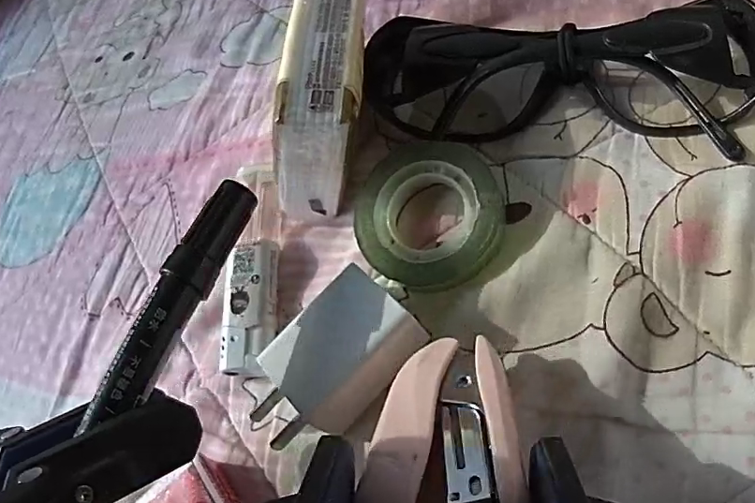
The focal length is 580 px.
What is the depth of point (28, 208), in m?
0.279
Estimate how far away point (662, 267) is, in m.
0.157
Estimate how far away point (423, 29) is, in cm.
19.6
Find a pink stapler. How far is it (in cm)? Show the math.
Pixel: (445, 466)
Edges: (364, 467), (517, 434)
Size in the image = sqrt((517 - 364)^2 + (467 - 434)^2) = 157 px
Actual size: about 3.1 cm
Distance from the camera = focal length * actual size / size in the image = 580 * 3.1 / 157 = 11.5 cm
